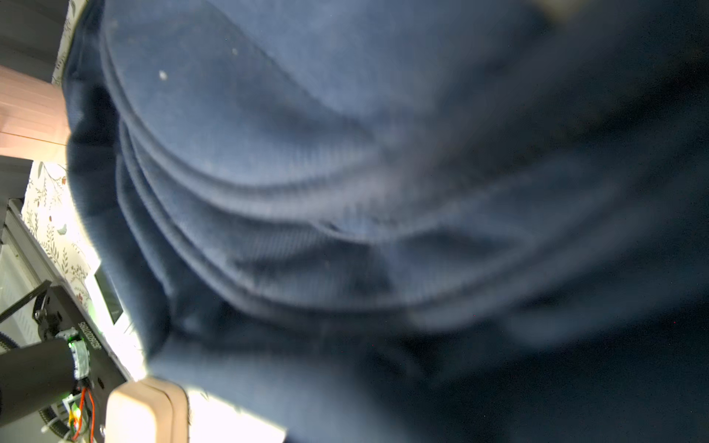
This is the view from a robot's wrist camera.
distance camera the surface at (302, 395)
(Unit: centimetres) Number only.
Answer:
8.2
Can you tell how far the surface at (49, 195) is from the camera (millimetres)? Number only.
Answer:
338
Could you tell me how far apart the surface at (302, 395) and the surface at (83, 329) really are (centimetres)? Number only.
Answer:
35.6
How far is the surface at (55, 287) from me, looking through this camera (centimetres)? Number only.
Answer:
31.5
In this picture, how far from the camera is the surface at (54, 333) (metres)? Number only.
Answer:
0.300
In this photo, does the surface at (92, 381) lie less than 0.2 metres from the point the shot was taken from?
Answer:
No
